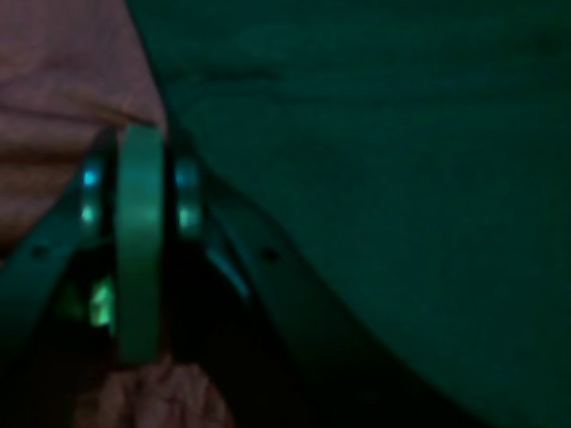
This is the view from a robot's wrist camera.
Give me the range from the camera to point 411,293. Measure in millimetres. The camera is 196 mm from point 411,293.
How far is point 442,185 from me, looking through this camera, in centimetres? Around 19.8 cm.
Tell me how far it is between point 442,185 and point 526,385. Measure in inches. About 2.8 in apart.
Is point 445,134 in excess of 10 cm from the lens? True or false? true
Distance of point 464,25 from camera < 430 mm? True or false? true
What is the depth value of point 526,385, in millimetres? Depth: 202 mm.
